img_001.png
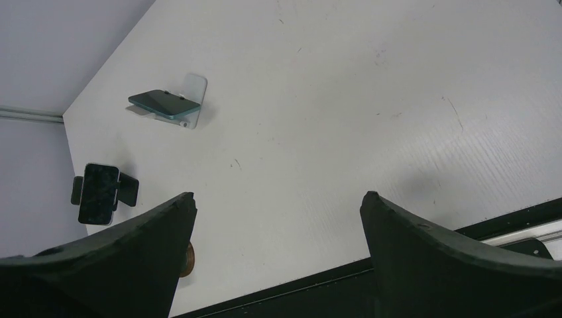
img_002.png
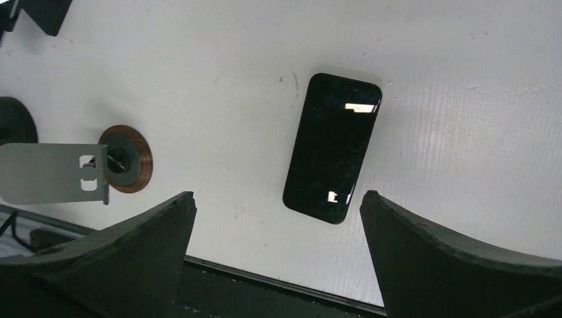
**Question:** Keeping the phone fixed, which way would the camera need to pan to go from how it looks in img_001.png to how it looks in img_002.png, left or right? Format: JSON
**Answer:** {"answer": "left"}

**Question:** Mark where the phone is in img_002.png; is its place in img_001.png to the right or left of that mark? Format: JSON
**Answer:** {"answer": "left"}

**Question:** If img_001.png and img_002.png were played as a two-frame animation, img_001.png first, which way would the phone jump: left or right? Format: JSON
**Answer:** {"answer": "right"}

